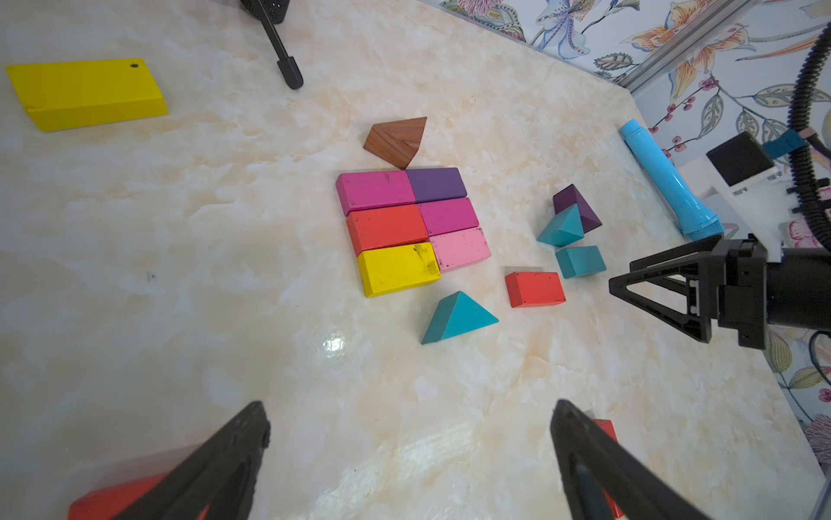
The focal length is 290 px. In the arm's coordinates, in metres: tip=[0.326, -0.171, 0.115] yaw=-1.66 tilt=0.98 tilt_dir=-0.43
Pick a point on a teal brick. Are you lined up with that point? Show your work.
Teal brick: pixel (561, 233)
Going straight down, the gripper lands at: (336, 408)
Gap right in the image ≈ 0.216 m
Gap up in the image ≈ 0.152 m
Image right, in the arm's axes = (cos(yaw), sin(yaw)) = (cos(-1.66), sin(-1.66)) = (-0.089, -0.996)
Image up, in the arm's axes = (-sin(yaw), cos(yaw)) = (0.996, -0.089)
Move = gap right · image right + gap up · image up = 0.216 · (-0.089, -0.996) + 0.152 · (0.996, -0.089) = (0.132, -0.229) m
Target = tip + move = (0.326, -0.171) + (0.132, -0.229) = (0.458, -0.400) m
Distance to move = √(0.132² + (-0.229)²) = 0.264 m
Lined up (within 0.02 m)? 0.264 ≥ 0.02, so no
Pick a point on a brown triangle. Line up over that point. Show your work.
Brown triangle: pixel (394, 139)
Going straight down, the gripper lands at: (336, 408)
Gap right in the image ≈ 0.021 m
Gap up in the image ≈ 0.188 m
Image right, in the arm's axes = (cos(yaw), sin(yaw)) = (cos(-1.66), sin(-1.66)) = (-0.089, -0.996)
Image up, in the arm's axes = (-sin(yaw), cos(yaw)) = (0.996, -0.089)
Move = gap right · image right + gap up · image up = 0.021 · (-0.089, -0.996) + 0.188 · (0.996, -0.089) = (0.185, -0.038) m
Target = tip + move = (0.326, -0.171) + (0.185, -0.038) = (0.511, -0.209) m
Distance to move = √(0.185² + (-0.038)²) = 0.189 m
Lined up before the move (within 0.02 m)? 0.189 ≥ 0.02, so no
